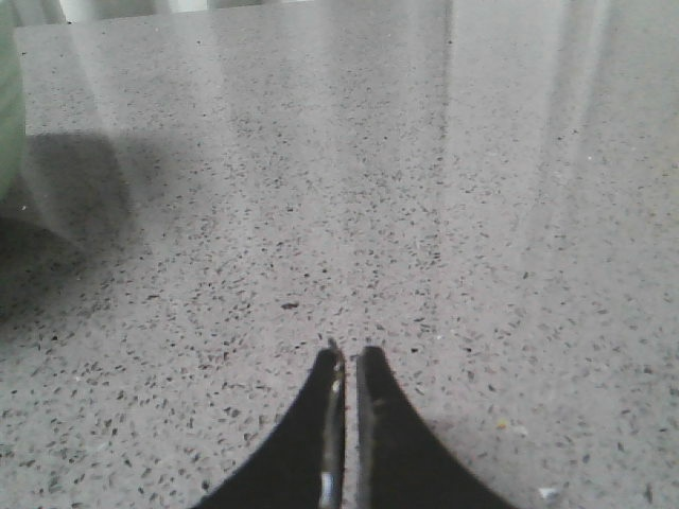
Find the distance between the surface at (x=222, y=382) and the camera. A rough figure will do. 16 centimeters.
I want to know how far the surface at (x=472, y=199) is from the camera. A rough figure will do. 24 centimeters.
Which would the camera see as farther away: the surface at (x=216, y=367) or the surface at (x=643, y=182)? The surface at (x=643, y=182).
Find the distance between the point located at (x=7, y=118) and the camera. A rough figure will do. 20 centimeters.
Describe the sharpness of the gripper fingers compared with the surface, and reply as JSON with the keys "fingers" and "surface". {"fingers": "blurry", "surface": "sharper"}
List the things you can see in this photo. A speckled surface, a pair of dark gripper fingers at the bottom, and part of a rounded pale green object at the left edge are in view.
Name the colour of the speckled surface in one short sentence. The surface is light grey with dark specks.
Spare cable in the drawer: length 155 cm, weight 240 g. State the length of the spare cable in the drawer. The spare cable is 155 cm long.
